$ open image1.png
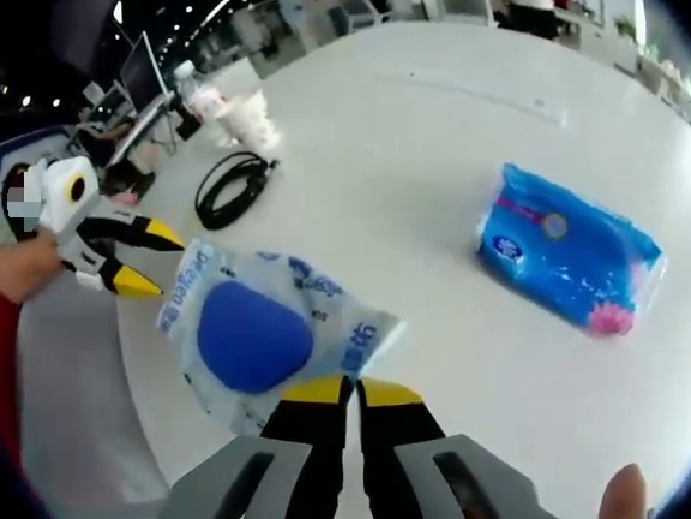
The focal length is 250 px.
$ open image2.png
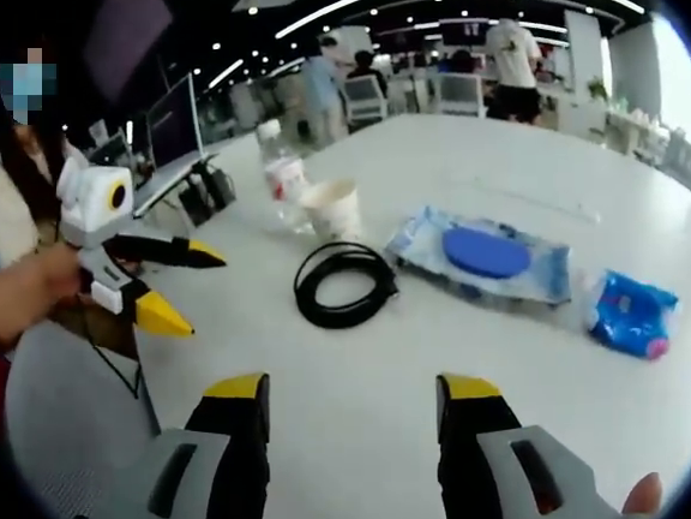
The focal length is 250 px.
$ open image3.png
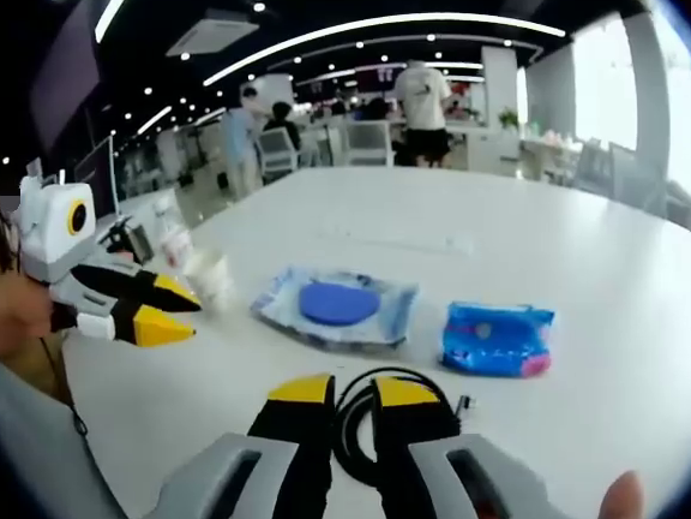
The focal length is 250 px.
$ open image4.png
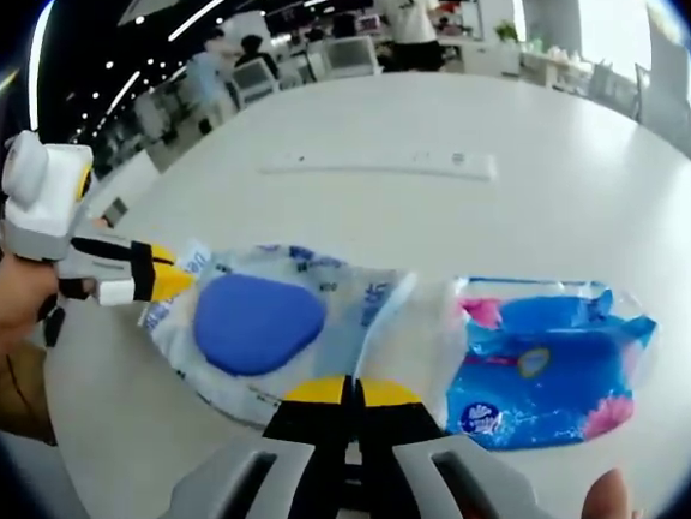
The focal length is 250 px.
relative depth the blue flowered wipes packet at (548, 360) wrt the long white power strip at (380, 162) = -7 inches
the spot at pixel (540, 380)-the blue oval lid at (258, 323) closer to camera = The spot at pixel (540, 380)
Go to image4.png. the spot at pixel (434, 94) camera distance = 17 inches
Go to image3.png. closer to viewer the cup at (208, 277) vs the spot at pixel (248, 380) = The spot at pixel (248, 380)
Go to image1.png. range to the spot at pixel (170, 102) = 20 inches
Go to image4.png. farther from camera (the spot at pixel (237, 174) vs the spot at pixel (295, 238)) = The spot at pixel (237, 174)
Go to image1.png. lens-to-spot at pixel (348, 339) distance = 5 inches
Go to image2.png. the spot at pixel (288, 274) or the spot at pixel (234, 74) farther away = The spot at pixel (234, 74)
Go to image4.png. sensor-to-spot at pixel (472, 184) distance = 8 inches
